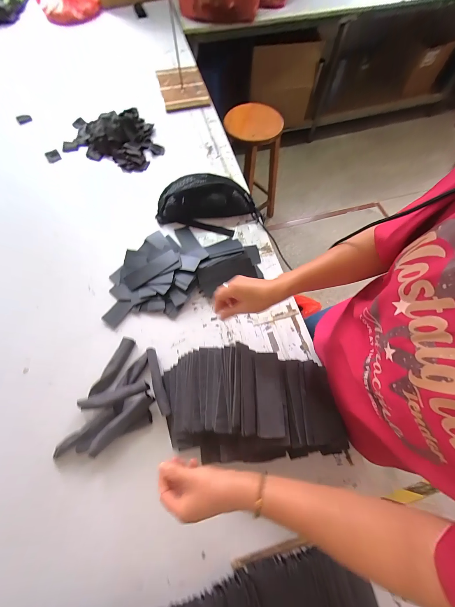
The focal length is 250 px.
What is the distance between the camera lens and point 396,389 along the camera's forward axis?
0.881ft

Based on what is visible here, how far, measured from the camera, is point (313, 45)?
1544 millimetres

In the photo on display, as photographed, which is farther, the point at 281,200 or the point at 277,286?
the point at 281,200

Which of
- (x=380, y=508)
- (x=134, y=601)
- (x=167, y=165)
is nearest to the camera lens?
(x=380, y=508)

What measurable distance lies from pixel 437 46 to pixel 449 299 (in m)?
2.651

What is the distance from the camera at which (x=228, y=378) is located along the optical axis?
1.569ft

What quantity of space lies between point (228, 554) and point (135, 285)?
2.002 feet

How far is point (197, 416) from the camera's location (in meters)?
0.484

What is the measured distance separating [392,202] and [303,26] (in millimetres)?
1190

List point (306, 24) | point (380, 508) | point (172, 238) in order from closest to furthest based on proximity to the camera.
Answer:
point (380, 508)
point (172, 238)
point (306, 24)

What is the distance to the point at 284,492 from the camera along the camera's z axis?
13.15 inches

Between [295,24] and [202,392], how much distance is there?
198.3cm

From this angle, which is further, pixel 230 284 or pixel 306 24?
pixel 306 24

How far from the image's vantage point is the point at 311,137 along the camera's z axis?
2.031 metres

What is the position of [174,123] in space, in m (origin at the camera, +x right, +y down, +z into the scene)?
(-0.203, -0.691, 0.964)

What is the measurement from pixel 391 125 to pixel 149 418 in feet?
9.382

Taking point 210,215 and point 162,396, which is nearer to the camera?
point 162,396

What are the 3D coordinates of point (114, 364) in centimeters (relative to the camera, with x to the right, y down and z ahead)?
(-26.2, 14.1, 58.4)

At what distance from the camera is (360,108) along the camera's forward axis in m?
2.015

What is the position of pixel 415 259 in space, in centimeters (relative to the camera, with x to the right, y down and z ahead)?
(20.3, -4.8, 27.1)

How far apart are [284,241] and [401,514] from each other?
1.566 metres

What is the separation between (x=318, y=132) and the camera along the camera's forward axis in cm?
202.1

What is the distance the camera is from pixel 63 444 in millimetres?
514
